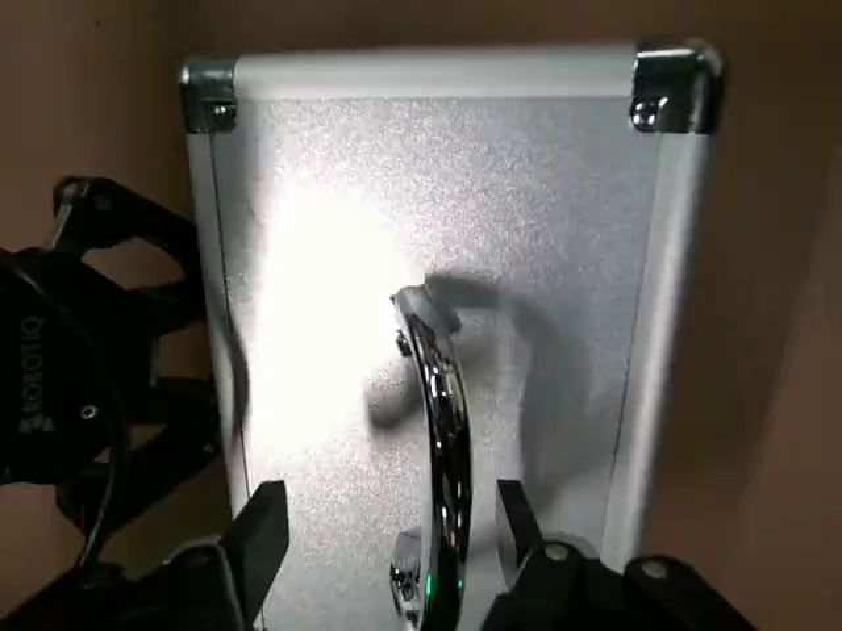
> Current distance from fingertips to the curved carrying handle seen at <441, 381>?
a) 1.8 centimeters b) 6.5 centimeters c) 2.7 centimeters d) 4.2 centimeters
d)
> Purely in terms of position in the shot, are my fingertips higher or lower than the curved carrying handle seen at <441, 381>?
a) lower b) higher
a)
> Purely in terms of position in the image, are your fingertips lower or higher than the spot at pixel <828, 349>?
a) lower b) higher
a)
